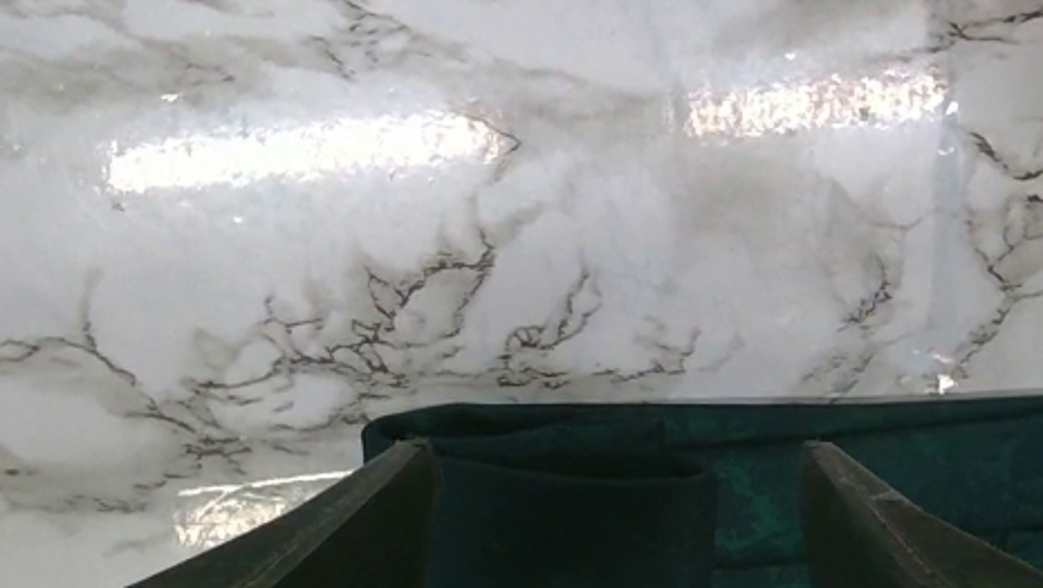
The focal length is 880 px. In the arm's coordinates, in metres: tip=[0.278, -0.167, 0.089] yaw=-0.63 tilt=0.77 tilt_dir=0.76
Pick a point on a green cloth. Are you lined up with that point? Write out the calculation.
Green cloth: at (615, 546)
Going straight down, the gripper lands at: (576, 393)
Gap right in the image ≈ 0.004 m
Gap up in the image ≈ -0.026 m
Image right, in the arm's axes = (cos(yaw), sin(yaw)) = (cos(-0.63), sin(-0.63)) = (0.808, -0.589)
Image up, in the arm's axes = (-sin(yaw), cos(yaw)) = (0.589, 0.808)
Move = gap right × image right + gap up × image up = 0.004 × (0.808, -0.589) + (-0.026) × (0.589, 0.808) = (-0.012, -0.023) m
Goal = tip + move = (0.278, -0.167) + (-0.012, -0.023) = (0.266, -0.190) m
Distance to move = √((-0.012)² + (-0.023)²) = 0.026 m
Lined up (within 0.02 m)? 0.026 ≥ 0.02, so no
